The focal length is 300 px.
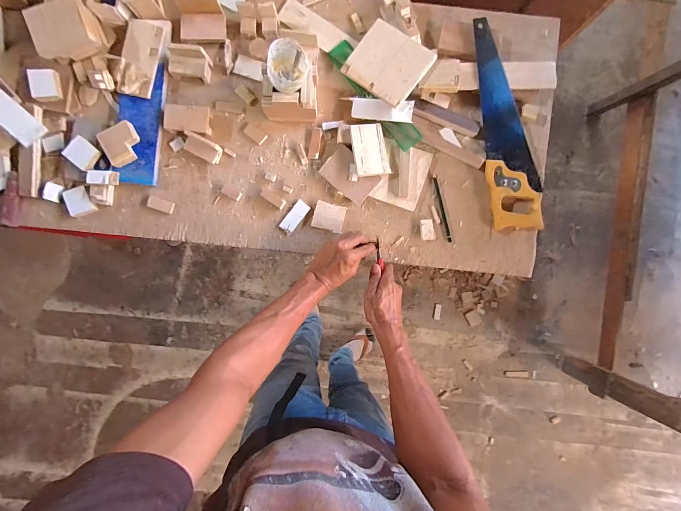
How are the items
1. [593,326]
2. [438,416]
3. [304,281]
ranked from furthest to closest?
[593,326] > [304,281] > [438,416]

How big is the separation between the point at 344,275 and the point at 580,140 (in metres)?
1.505

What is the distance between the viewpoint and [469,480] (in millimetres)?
348

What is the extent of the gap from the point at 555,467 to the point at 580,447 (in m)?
0.150

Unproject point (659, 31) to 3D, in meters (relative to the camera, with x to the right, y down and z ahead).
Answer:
(1.182, -0.829, 1.106)

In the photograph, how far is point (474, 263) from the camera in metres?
0.603

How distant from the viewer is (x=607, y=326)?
121.2cm

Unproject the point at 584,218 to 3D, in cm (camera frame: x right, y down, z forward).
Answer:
(111.2, -16.9, 136.1)

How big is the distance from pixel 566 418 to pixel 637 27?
1.703 m

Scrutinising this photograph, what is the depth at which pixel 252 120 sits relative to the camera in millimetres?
597

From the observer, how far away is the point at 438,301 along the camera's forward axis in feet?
4.550

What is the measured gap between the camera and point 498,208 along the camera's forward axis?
59.1 centimetres

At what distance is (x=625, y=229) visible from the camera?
45.80 inches

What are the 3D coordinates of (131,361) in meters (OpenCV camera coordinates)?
(-0.921, 0.464, 1.313)

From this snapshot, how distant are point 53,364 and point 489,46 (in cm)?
189.6

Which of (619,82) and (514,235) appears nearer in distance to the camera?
(514,235)

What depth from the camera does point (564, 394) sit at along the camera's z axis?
53.44 inches

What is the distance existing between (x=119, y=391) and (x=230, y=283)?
0.674 m

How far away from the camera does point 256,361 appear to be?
1.252 ft

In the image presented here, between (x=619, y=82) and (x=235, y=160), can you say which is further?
(x=619, y=82)

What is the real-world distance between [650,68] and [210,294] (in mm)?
2018

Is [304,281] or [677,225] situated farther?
[677,225]

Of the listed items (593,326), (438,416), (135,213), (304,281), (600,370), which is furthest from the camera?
(593,326)
